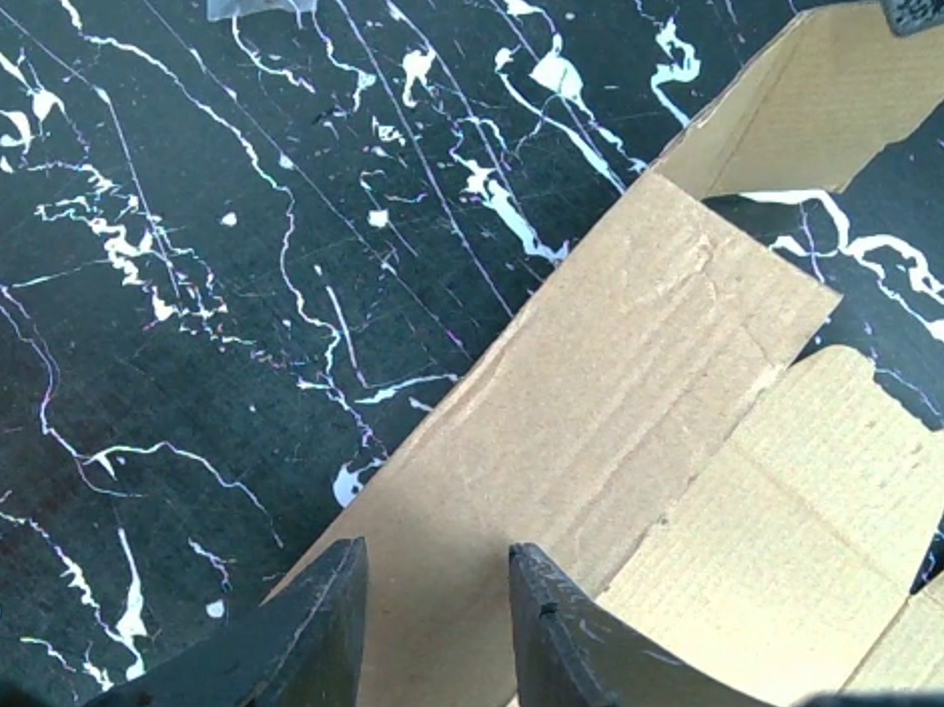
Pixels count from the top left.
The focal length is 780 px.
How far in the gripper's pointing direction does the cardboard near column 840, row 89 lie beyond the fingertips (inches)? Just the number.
5.1
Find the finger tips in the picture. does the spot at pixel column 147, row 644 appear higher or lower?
lower
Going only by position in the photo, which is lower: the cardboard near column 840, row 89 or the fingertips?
the fingertips
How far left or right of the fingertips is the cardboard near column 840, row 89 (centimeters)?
right: 10.7
